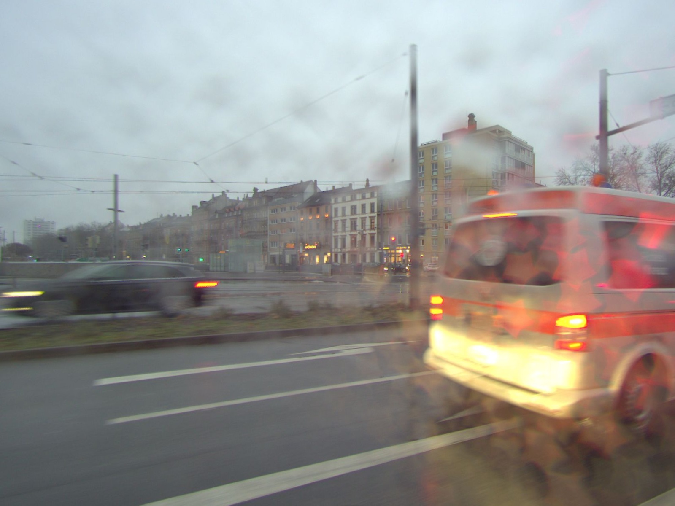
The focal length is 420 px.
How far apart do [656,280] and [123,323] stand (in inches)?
346

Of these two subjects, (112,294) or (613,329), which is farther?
(112,294)

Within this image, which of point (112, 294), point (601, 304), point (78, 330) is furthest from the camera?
point (112, 294)

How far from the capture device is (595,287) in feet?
10.3

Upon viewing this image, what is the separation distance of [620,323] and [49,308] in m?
11.1

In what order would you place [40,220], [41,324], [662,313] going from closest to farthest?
[662,313] → [41,324] → [40,220]

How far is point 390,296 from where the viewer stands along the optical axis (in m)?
12.9

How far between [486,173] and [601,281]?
71.4m

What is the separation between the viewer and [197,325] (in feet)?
27.2

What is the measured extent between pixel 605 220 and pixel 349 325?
5521mm

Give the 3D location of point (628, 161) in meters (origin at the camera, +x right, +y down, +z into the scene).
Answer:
(8.83, -2.67, 12.25)

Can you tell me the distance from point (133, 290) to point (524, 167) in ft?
40.7

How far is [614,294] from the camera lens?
3.22m

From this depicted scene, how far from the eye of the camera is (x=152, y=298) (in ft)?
35.6

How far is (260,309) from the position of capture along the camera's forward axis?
11002mm

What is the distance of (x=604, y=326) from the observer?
3172 millimetres

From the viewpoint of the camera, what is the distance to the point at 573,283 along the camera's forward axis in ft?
10.2

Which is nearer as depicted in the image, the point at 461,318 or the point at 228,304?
the point at 461,318

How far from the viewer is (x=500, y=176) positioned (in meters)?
71.9

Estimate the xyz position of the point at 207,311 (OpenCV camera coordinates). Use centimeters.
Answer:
(-315, 137, 1024)

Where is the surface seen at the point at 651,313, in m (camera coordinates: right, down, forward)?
(2.58, 0.48, 3.31)

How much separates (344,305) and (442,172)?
67895 millimetres
